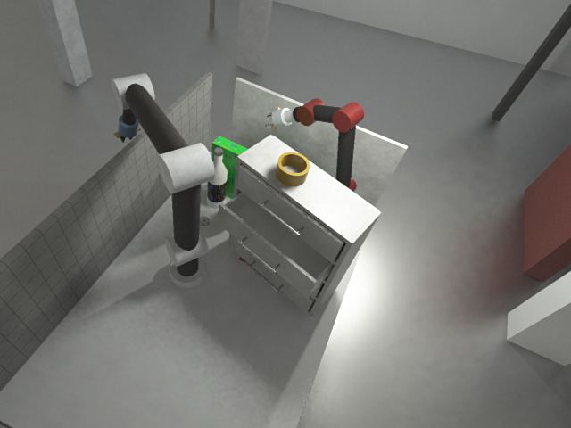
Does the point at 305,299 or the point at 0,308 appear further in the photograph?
the point at 305,299

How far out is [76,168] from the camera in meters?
2.412

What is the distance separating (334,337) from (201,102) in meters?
1.325

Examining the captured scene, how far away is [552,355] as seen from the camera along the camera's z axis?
2.130 meters

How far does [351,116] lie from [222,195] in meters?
0.609

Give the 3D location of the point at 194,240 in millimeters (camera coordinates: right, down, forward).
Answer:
(-288, 83, 1233)

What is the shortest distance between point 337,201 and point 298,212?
12.2 centimetres

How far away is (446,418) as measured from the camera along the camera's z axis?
1.879m

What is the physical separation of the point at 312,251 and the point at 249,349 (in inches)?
15.64

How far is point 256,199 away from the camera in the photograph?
1213 millimetres

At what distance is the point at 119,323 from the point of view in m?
1.298

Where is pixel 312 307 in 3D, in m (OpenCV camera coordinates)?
(0.096, 0.330, 1.384)

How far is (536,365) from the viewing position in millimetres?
2134

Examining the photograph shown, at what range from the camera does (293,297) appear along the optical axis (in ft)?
4.625

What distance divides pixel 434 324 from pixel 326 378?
716 mm

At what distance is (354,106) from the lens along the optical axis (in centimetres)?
136.6

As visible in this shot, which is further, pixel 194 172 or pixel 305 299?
pixel 305 299

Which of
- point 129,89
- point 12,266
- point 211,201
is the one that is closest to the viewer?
point 12,266

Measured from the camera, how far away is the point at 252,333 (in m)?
1.354

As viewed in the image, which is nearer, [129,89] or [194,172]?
[194,172]

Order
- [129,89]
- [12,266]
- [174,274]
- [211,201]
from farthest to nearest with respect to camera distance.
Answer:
[211,201], [174,274], [129,89], [12,266]

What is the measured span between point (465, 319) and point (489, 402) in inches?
17.18

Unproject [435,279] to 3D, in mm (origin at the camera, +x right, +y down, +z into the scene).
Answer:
(910, 397, 2367)
